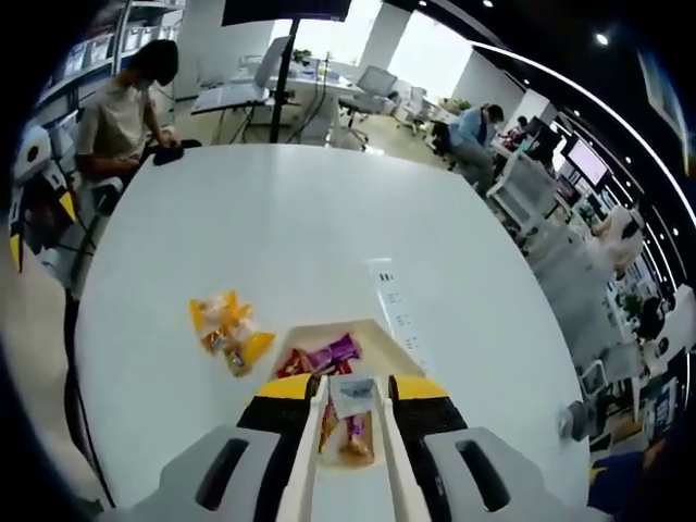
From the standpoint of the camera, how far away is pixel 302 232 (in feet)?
1.37

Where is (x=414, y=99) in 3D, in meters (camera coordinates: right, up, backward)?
(1.110, 2.987, -3.180)

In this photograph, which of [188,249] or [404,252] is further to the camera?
[404,252]

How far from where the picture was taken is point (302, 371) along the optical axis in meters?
0.26

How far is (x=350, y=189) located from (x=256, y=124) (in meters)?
2.58

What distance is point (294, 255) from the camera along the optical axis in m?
0.38

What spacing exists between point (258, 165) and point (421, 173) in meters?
0.53

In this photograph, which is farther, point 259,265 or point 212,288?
point 259,265

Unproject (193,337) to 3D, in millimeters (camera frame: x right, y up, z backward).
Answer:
(-217, -95, -250)

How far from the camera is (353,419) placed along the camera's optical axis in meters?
0.24

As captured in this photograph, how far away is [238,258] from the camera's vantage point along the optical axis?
0.34 m

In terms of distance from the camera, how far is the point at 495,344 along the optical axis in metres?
0.39

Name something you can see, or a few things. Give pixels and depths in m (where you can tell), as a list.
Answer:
- paper sheet [400,308]: 0.377 m
- pale packet [352,394]: 0.257 m
- container [384,336]: 0.307 m
- person [125,103]

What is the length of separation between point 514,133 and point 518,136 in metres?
0.08

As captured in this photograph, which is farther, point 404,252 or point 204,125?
point 204,125

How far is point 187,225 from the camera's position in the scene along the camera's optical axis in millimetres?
348

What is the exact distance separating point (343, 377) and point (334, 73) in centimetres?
252.9

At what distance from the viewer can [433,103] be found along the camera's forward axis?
117.57 inches
